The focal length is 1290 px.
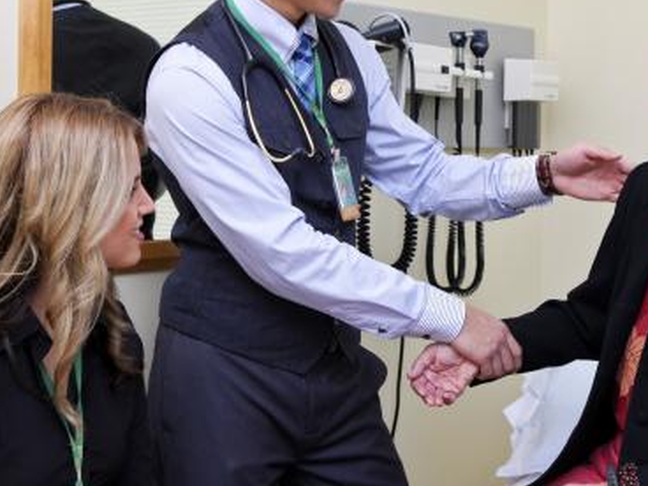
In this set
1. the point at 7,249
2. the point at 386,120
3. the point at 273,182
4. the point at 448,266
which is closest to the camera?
the point at 7,249

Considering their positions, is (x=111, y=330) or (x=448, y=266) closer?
(x=111, y=330)

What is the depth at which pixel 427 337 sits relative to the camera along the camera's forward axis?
209 cm

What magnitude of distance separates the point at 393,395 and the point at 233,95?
109 cm

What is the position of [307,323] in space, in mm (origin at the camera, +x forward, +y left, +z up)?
(2098, 27, -129)

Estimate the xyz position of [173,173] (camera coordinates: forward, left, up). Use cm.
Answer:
(204, 24, 11)

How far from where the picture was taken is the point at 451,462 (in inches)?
121

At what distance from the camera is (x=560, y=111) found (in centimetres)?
330

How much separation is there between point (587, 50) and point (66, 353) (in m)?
1.97

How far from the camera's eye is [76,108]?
1680 mm

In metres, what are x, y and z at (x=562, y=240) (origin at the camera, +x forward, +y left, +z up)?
(3.30, -0.61, 0.01)

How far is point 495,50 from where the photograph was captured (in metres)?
3.11

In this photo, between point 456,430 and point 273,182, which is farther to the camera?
point 456,430

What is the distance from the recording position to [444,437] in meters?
3.05

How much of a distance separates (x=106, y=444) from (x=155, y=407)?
35cm

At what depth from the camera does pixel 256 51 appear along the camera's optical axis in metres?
2.06

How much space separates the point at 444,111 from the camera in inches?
117

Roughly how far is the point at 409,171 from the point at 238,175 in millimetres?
540

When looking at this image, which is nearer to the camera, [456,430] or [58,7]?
[58,7]

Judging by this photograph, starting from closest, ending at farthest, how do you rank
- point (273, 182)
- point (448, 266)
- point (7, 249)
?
point (7, 249), point (273, 182), point (448, 266)

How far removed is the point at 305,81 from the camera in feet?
7.16

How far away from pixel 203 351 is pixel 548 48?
1.62m

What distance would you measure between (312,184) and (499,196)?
0.46 metres
